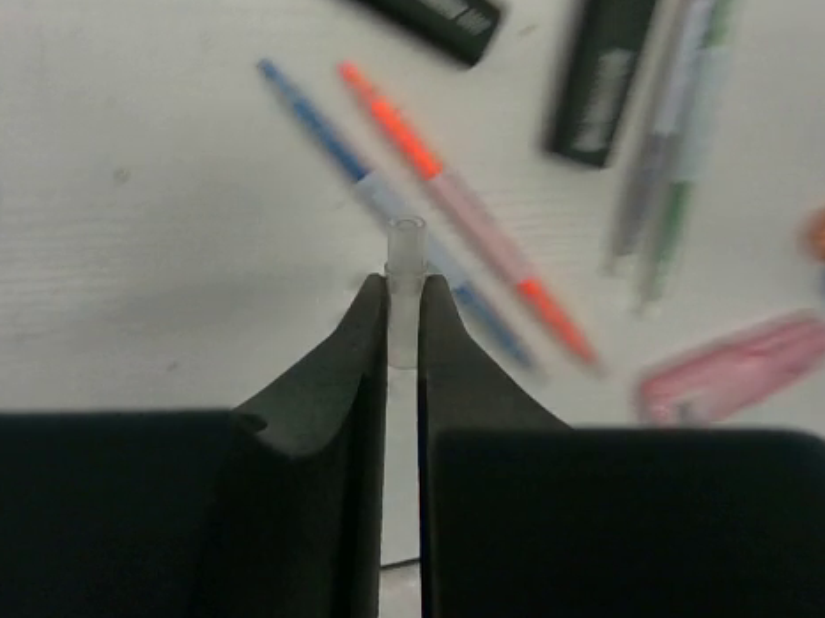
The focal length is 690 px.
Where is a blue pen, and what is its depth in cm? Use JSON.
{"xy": [376, 192], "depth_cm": 21.7}
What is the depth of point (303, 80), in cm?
21.1
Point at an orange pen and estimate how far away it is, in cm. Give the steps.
Location: (447, 186)
Edges: (345, 64), (593, 364)
Size in pixels = √((593 − 345)² + (364 − 64)²) = 389 px
Actual size ≈ 13.8 cm
Depth = focal length × actual size ÷ size in pixels = 690 × 13.8 ÷ 389 = 24.5 cm
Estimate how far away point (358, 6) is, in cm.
21.2
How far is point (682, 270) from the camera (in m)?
0.260
